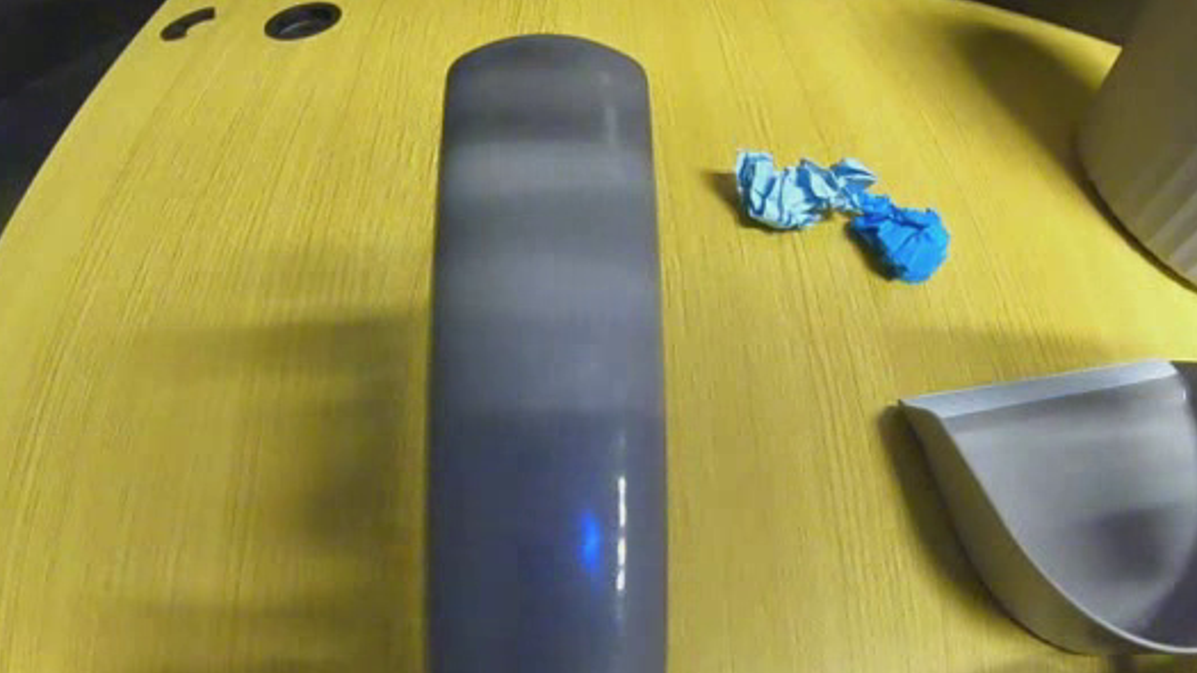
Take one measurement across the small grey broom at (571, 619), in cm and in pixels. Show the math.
True size ≈ 3.7 cm
Edge pixels: (427, 619), (666, 619)
Size in the image = 666 - 427 = 239 px
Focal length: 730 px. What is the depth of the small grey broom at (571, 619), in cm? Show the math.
Depth = focal length · true size / size in the image = 730 · 3.7 / 239 = 11.3 cm
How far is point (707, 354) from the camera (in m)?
0.297
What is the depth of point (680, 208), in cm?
34.1
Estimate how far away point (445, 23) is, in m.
0.417
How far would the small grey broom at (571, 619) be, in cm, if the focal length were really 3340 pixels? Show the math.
Depth = focal length · true size / size in the image = 3340 · 3.7 / 239 = 51.7 cm
